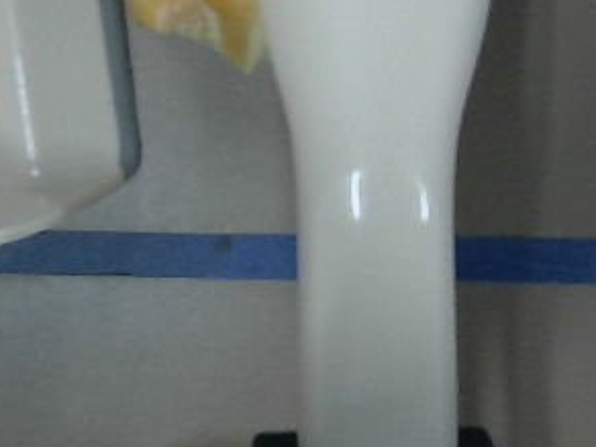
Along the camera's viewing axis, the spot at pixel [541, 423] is 20.7 cm out.
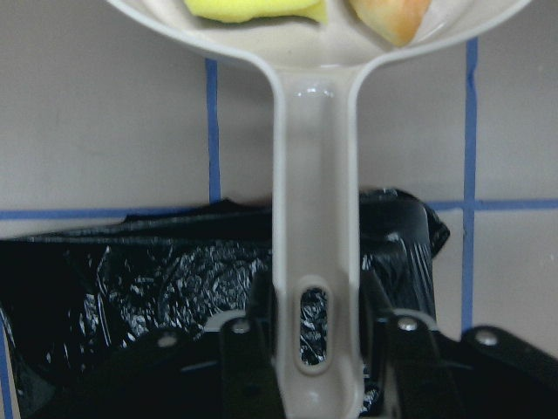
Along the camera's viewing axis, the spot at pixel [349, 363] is 15.0 cm out.
